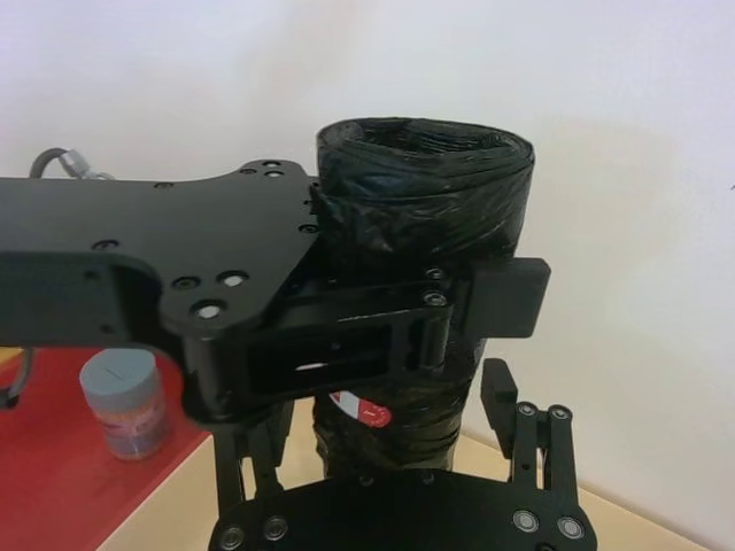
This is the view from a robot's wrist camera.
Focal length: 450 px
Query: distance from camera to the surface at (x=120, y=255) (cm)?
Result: ~8.9 cm
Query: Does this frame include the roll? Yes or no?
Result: Yes
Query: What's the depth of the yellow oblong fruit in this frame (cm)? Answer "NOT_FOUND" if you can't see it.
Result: NOT_FOUND
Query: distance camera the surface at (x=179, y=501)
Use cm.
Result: ~26.8 cm
